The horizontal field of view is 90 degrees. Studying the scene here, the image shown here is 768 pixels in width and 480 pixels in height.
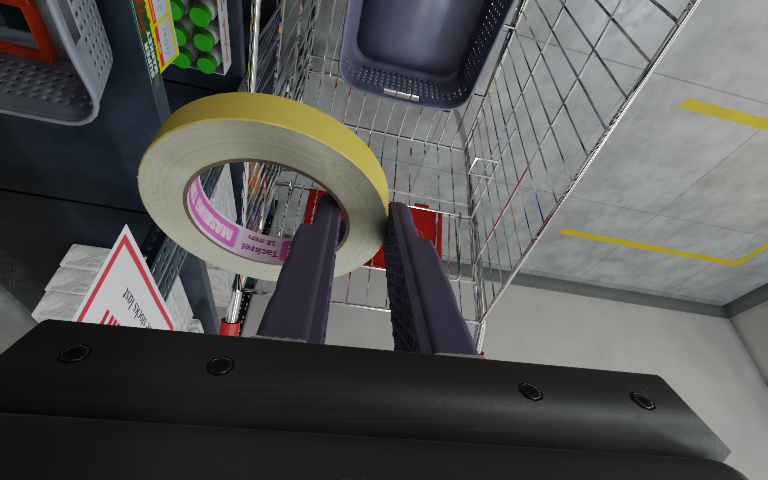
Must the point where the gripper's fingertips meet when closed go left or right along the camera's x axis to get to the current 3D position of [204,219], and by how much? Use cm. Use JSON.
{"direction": "left", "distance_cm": 8.3}

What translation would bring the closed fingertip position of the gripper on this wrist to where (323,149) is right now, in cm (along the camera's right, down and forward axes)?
(-1.3, -2.5, -5.3)

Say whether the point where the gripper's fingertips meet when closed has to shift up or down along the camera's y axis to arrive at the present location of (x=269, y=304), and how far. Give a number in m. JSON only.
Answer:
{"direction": "down", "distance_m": 0.029}

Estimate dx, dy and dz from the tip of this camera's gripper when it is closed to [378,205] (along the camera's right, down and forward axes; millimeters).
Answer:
(9, -5, -28)

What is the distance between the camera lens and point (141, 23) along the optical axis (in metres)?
0.423

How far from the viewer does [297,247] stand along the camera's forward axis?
138 mm

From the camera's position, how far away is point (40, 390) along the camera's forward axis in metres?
0.058

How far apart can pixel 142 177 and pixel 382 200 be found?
10.6cm

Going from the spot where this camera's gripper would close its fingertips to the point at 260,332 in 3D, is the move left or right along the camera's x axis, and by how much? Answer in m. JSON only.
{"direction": "left", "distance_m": 0.019}

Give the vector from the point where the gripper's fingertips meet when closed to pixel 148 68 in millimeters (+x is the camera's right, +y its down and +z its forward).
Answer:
(-267, -191, 247)

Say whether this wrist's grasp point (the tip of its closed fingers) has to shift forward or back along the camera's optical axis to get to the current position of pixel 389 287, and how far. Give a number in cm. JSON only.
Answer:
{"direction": "back", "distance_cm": 4.9}

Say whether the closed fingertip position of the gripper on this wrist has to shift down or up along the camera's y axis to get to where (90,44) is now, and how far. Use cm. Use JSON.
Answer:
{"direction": "up", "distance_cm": 18.2}

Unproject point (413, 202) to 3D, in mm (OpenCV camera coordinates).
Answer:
(142, -181, 1852)

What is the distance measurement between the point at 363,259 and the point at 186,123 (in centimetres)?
10.9

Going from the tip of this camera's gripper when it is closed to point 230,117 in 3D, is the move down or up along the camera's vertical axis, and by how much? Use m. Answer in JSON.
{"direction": "up", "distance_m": 0.035}

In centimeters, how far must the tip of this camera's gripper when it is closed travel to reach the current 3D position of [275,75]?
42.7

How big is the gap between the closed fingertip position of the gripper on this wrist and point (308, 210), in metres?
0.616

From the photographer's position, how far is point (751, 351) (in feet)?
7.657

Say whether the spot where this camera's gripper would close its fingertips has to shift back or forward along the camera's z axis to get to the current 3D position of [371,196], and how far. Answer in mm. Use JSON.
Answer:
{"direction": "back", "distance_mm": 32}

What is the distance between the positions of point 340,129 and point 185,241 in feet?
0.357
